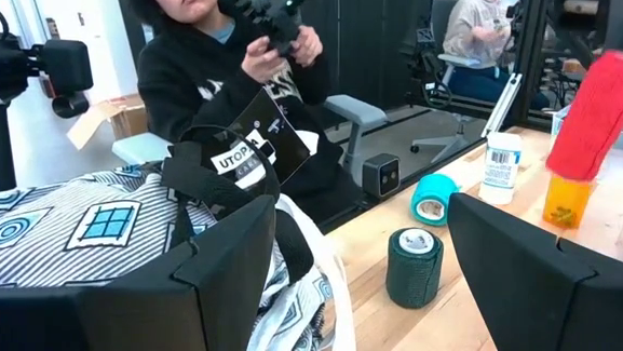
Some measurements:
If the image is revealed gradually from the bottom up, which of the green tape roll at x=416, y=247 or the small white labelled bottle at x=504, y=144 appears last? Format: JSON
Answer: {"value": "the small white labelled bottle"}
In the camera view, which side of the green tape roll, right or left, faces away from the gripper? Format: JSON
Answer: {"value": "right"}
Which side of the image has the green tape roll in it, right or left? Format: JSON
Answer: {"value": "right"}
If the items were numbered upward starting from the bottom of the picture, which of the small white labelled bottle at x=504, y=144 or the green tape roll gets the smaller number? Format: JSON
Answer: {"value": "the green tape roll"}
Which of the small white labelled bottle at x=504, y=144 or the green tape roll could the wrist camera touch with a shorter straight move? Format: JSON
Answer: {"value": "the green tape roll"}
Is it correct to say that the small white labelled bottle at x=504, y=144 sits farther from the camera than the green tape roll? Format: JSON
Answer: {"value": "yes"}
